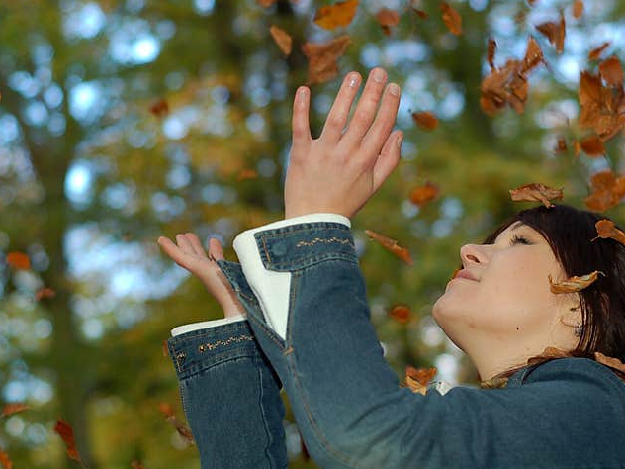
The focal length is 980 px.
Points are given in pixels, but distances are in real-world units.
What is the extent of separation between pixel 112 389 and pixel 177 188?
8.87ft

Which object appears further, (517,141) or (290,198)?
(517,141)

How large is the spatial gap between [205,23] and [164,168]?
199cm

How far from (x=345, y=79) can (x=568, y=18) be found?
33.7ft

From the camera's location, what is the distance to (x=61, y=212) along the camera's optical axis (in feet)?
36.7

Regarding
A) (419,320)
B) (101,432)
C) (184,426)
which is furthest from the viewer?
(101,432)

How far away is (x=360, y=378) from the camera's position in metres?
1.62

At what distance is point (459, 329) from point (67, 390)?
982 cm

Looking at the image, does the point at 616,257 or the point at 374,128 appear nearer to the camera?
the point at 374,128

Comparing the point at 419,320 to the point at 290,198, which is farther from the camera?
the point at 419,320

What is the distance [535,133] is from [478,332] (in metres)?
8.95

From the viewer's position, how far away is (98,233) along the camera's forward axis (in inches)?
463

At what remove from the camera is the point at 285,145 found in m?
9.93

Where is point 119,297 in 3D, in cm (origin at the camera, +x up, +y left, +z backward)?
(-85, 261, -1325)

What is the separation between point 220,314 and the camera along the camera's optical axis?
9196 mm

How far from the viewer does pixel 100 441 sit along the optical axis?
14354 mm

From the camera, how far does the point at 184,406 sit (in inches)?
88.9

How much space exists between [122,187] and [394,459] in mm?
10124

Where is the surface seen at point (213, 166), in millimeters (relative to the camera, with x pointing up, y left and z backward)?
(679, 998, -9873)

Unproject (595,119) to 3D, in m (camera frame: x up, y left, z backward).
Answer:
(0.47, -1.15, -3.97)

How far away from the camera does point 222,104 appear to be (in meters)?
10.1

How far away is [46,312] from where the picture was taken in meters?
12.1

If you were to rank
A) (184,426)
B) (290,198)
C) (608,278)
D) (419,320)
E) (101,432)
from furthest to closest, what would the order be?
(101,432) > (419,320) > (184,426) > (608,278) > (290,198)
